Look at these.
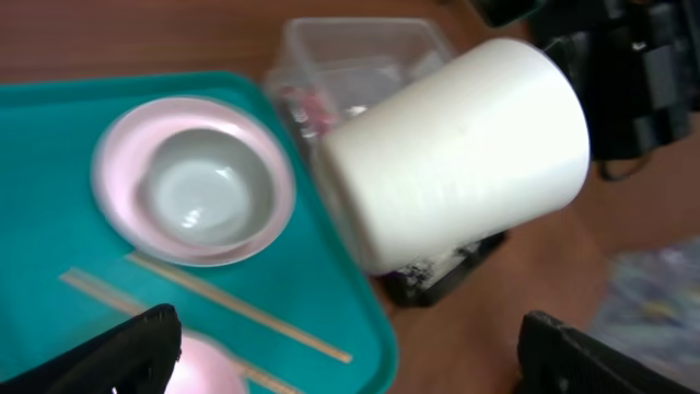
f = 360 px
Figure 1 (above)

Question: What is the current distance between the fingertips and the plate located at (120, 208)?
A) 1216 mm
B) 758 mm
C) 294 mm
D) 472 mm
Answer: C)

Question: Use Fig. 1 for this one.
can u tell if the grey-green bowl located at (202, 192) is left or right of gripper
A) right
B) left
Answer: B)

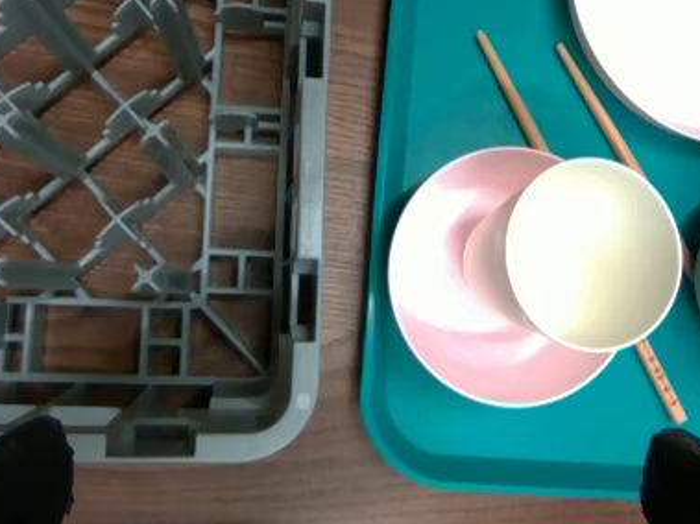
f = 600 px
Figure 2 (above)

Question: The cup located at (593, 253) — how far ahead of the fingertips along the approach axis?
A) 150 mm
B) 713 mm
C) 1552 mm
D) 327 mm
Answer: A)

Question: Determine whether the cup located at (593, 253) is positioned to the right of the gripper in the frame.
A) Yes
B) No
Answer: A)

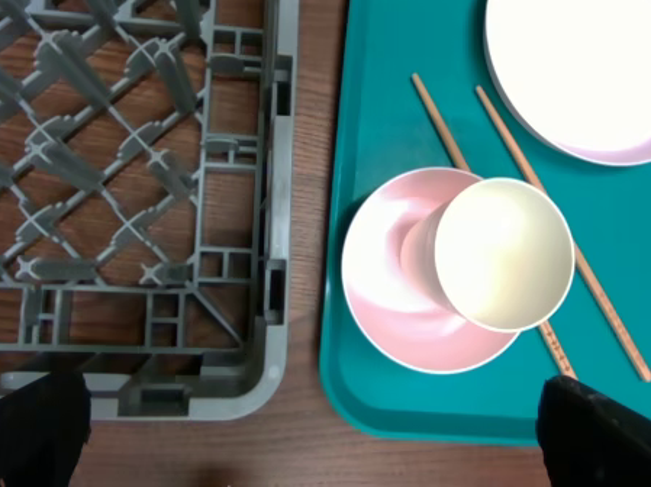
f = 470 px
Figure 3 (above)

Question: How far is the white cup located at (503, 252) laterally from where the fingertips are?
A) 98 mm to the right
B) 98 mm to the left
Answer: A)

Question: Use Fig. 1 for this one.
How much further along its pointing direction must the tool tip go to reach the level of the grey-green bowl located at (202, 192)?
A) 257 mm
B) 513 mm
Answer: A)

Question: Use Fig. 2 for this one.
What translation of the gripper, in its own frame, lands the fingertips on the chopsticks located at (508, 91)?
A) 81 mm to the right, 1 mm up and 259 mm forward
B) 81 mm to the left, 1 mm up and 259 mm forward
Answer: A)

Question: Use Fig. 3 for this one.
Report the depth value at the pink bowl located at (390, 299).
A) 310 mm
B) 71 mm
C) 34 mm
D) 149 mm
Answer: A)

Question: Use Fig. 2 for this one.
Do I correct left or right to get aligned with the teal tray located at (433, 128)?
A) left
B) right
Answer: B)

